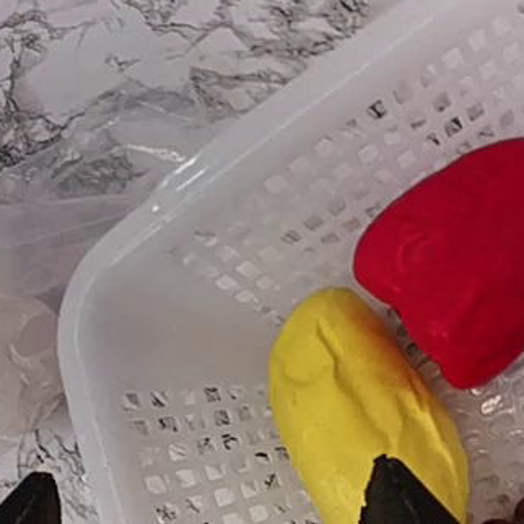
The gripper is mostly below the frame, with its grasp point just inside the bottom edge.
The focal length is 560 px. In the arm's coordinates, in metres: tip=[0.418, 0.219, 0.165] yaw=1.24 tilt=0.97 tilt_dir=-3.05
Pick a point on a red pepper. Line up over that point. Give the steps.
Red pepper: pixel (477, 253)
Spot straight below the gripper: (353, 466)
Gap right in the image ≈ 0.049 m
Gap up in the image ≈ 0.061 m
Image right, in the arm's axes = (cos(yaw), sin(yaw)) = (cos(1.24), sin(1.24)) = (0.325, 0.946)
Image up, in the arm's axes = (-sin(yaw), cos(yaw)) = (-0.946, 0.325)
Move = gap right × image right + gap up × image up = 0.049 × (0.325, 0.946) + 0.061 × (-0.946, 0.325) = (-0.042, 0.066) m
New position = tip + move = (0.418, 0.219) + (-0.042, 0.066) = (0.376, 0.285) m
Length of the move = √((-0.042)² + 0.066²) = 0.078 m
Lined up already (within 0.02 m)? 0.078 ≥ 0.02, so no
